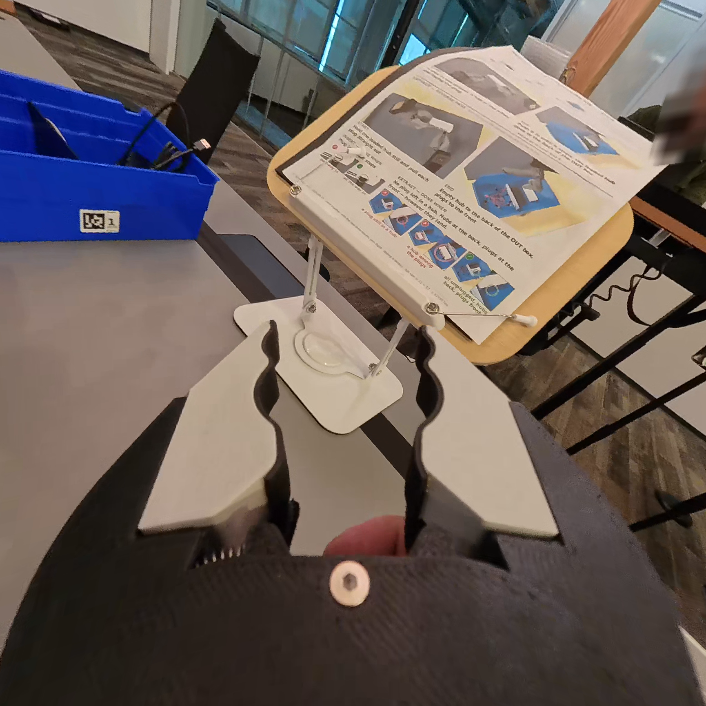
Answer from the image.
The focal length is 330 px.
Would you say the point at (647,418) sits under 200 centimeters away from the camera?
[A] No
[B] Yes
[A] No
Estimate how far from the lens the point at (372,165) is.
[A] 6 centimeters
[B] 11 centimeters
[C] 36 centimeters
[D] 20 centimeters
[C] 36 centimeters
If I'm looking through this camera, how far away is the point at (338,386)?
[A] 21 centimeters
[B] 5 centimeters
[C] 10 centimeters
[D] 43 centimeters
[D] 43 centimeters
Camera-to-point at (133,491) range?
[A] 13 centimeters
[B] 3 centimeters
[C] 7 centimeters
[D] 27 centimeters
[C] 7 centimeters
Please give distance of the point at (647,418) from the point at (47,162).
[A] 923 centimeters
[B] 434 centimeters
[B] 434 centimeters
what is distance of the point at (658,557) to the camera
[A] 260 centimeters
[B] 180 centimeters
[B] 180 centimeters
